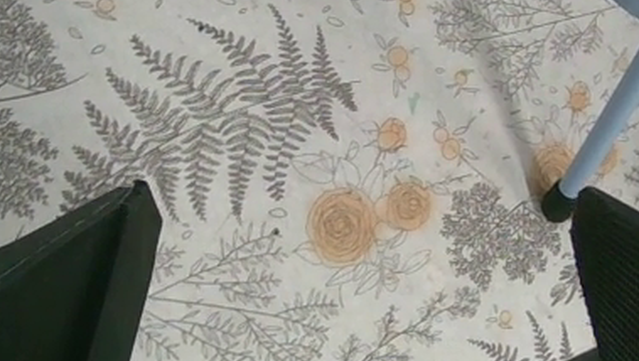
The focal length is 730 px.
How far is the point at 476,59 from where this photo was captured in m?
0.420

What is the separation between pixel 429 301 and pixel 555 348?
95mm

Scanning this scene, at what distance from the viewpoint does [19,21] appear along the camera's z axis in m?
0.324

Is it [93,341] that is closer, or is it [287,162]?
[93,341]

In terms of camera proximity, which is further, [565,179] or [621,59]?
[621,59]

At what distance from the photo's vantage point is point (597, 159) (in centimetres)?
38.2

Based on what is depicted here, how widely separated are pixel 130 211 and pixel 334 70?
0.258 metres

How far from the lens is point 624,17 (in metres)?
0.469

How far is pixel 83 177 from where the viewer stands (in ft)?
1.093

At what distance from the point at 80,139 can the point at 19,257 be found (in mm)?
237

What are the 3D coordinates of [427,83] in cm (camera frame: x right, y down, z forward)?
(6.2, -5.5, 40.6)

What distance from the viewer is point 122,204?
0.439ft

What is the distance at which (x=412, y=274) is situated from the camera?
1.306ft

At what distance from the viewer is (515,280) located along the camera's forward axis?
425mm

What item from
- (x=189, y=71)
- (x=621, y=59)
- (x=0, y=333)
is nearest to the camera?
(x=0, y=333)

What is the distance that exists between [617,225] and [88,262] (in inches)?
3.39

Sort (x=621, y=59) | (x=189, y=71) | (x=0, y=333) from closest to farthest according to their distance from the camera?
(x=0, y=333), (x=189, y=71), (x=621, y=59)

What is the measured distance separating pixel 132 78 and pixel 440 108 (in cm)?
17.0

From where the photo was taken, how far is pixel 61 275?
109 mm

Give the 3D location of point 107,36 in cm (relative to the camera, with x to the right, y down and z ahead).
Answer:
(-9.8, -6.7, 33.8)

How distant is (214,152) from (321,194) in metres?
0.060

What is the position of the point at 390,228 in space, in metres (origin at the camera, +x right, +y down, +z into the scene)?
(0.039, 0.025, 0.393)

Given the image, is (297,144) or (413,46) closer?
(297,144)
